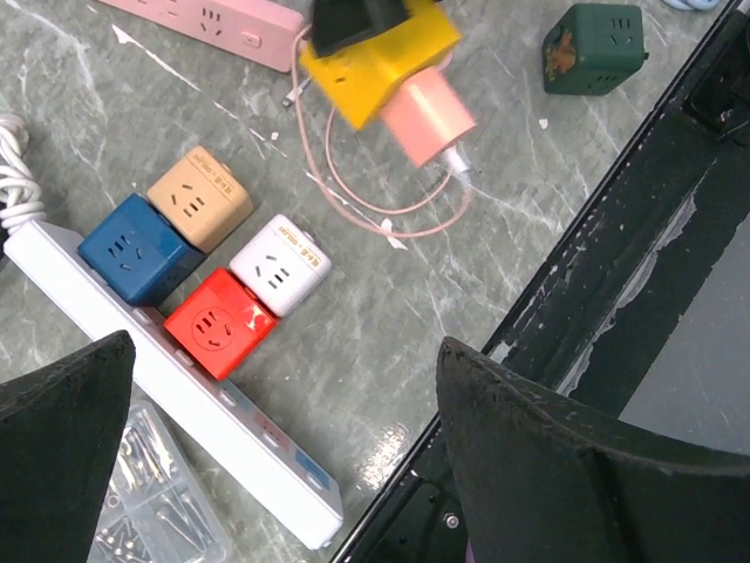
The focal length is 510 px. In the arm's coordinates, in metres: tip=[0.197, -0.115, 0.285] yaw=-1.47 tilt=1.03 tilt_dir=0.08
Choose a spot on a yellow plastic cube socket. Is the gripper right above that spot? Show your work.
Yellow plastic cube socket: pixel (360, 75)
Spot straight below the gripper: (286, 354)
Error right in the image ≈ 0.038 m
Error up in the image ≈ 0.151 m
Image right, in the arm's axes = (cos(yaw), sin(yaw)) = (cos(-1.47), sin(-1.47)) = (0.101, -0.995)
Image up, in the arm's axes = (-sin(yaw), cos(yaw)) = (0.995, 0.101)
Move = error right * image right + error up * image up = 0.038 * (0.101, -0.995) + 0.151 * (0.995, 0.101) = (0.154, -0.023) m
New position = tip + move = (0.197, -0.115) + (0.154, -0.023) = (0.351, -0.138) m
Length of the move = sqrt(0.154^2 + (-0.023)^2) = 0.156 m
Lined up (within 0.02 m)? 0.156 >= 0.02, so no
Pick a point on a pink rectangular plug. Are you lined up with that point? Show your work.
Pink rectangular plug: pixel (425, 116)
Spot straight below the gripper: (286, 354)
Error right in the image ≈ 0.074 m
Error up in the image ≈ 0.128 m
Image right, in the arm's axes = (cos(yaw), sin(yaw)) = (cos(-1.47), sin(-1.47)) = (0.101, -0.995)
Image up, in the arm's axes = (-sin(yaw), cos(yaw)) = (0.995, 0.101)
Move = error right * image right + error up * image up = 0.074 * (0.101, -0.995) + 0.128 * (0.995, 0.101) = (0.135, -0.061) m
New position = tip + move = (0.197, -0.115) + (0.135, -0.061) = (0.332, -0.176) m
Length of the move = sqrt(0.135^2 + (-0.061)^2) = 0.148 m
Lined up (within 0.02 m)? 0.148 >= 0.02, so no
